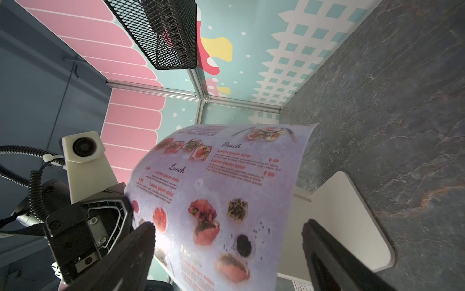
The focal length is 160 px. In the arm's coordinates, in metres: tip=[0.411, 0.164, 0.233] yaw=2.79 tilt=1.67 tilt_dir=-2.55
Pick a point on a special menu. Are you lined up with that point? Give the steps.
Special menu: pixel (221, 191)
Where the gripper would land if it went straight down: (229, 233)
Gap right in the image ≈ 0.022 m (measured in the arm's xy plane; from this camera angle, the point appears left of the landing spot)
Gap up in the image ≈ 0.002 m
Image right, in the arm's axes = (cos(yaw), sin(yaw)) = (cos(2.79), sin(2.79)) = (-0.939, 0.344)
Image up, in the arm's axes = (-sin(yaw), cos(yaw)) = (-0.344, -0.939)
Move = gap right · image right + gap up · image up = 0.022 · (-0.939, 0.344) + 0.002 · (-0.344, -0.939) = (-0.021, 0.006) m
Goal = tip + move = (0.411, 0.164) + (-0.021, 0.006) = (0.390, 0.170) m
Distance to move = √((-0.021)² + 0.006²) = 0.022 m
Lined up (within 0.02 m)? 0.022 ≥ 0.02, so no
